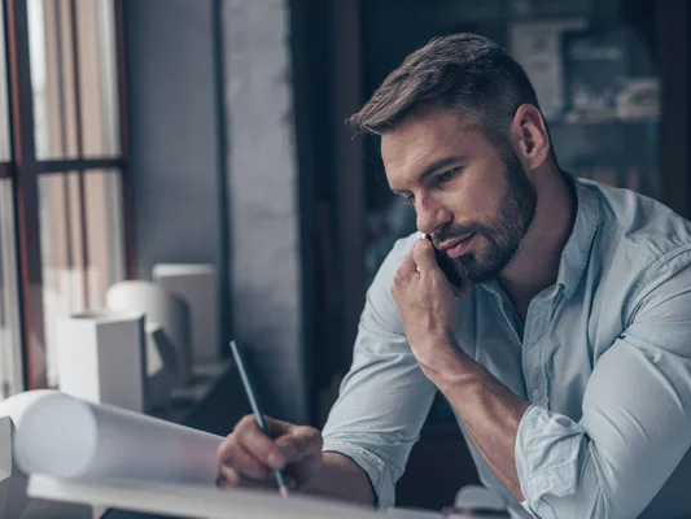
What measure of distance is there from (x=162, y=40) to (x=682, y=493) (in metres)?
1.66

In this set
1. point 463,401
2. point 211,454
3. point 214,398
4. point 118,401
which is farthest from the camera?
point 214,398

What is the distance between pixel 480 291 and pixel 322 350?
1311 mm

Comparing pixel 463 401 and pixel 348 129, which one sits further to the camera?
pixel 348 129

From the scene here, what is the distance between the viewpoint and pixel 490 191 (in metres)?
1.29

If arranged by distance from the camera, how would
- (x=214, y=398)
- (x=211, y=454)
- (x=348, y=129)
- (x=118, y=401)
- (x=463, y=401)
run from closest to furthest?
(x=211, y=454), (x=463, y=401), (x=118, y=401), (x=214, y=398), (x=348, y=129)

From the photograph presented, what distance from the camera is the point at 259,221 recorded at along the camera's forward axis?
2395mm

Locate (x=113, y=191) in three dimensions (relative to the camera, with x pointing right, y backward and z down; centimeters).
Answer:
(-59, -229, -17)

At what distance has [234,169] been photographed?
2.39 m

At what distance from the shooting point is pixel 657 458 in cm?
109

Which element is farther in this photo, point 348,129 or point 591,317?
point 348,129

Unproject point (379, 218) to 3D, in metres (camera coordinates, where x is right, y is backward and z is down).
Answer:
(0.10, -2.67, -0.12)

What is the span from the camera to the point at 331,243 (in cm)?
264

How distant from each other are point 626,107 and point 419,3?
2.25 ft

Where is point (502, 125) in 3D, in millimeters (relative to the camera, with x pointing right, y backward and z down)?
(227, -1299, -194)

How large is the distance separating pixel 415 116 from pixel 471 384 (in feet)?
1.25

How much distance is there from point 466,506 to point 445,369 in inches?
12.4

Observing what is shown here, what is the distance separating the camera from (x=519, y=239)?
4.34 ft

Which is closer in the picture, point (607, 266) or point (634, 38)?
point (607, 266)

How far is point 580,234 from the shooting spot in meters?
1.30

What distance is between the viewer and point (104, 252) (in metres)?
2.21

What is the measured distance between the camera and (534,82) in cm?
268

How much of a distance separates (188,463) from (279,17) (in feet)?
5.62
